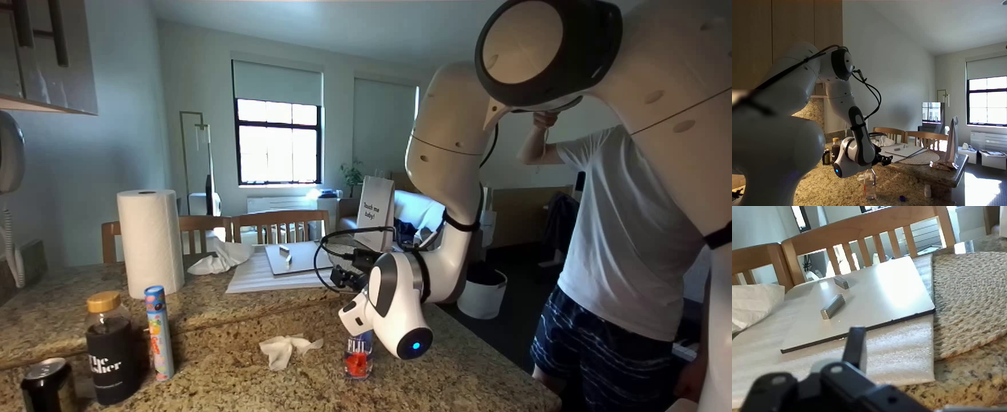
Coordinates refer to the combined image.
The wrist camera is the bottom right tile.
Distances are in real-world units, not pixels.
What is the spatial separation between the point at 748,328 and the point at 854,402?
48.3 centimetres

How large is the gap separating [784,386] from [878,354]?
0.740 ft

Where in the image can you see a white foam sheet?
[754, 373]

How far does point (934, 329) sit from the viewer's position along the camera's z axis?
36.3 centimetres

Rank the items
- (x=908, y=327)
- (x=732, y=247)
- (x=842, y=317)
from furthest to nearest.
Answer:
(x=732, y=247), (x=842, y=317), (x=908, y=327)

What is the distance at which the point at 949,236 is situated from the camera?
88.9 centimetres

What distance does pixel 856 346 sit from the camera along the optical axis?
5.31 inches

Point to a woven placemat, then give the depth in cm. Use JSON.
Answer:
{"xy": [991, 293], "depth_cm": 40.1}

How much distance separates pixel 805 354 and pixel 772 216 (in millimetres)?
2929

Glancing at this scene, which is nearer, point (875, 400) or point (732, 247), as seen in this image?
point (875, 400)

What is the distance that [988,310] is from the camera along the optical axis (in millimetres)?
365

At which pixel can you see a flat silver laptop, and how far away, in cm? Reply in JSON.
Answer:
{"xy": [885, 293], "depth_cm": 48.8}

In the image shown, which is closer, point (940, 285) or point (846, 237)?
point (940, 285)

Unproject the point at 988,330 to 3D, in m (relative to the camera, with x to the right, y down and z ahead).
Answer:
(0.121, 0.022, 0.325)

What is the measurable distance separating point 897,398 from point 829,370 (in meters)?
0.032

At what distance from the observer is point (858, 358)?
128 mm

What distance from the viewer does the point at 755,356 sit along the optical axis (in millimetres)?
420

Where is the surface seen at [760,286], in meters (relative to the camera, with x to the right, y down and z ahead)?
(-0.189, -0.040, 0.587)

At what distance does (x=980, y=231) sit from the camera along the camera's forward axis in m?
3.249

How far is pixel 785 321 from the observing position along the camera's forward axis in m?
0.512
